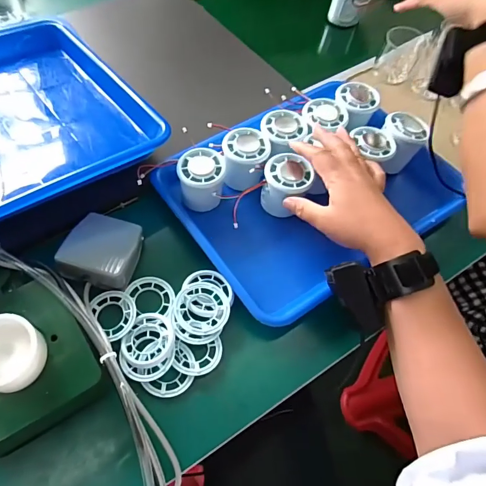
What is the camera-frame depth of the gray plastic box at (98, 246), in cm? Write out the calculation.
Edge pixels: (65, 239), (138, 262)
True size across the line of sight ≈ 8.7 cm
Apparent size = √((138 - 65)² + (262 - 239)²) = 77 px
Focal length ≈ 380 px
Depth = focal length × true size / apparent size = 380 × 8.7 / 77 = 42.9 cm
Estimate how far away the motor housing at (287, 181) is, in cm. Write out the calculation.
Edge pixels: (287, 152), (287, 217)
True size across the line of sight ≈ 7.8 cm
Apparent size = 217 - 152 = 65 px
Depth = focal length × true size / apparent size = 380 × 7.8 / 65 = 45.6 cm
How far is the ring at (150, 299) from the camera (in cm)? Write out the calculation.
Edge pixels: (126, 293), (174, 293)
True size across the line of sight ≈ 5.4 cm
Apparent size = 174 - 126 = 48 px
Depth = focal length × true size / apparent size = 380 × 5.4 / 48 = 42.8 cm
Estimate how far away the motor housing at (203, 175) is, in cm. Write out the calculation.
Edge pixels: (200, 147), (200, 212)
True size across the line of sight ≈ 8.0 cm
Apparent size = 212 - 147 = 65 px
Depth = focal length × true size / apparent size = 380 × 8.0 / 65 = 46.8 cm
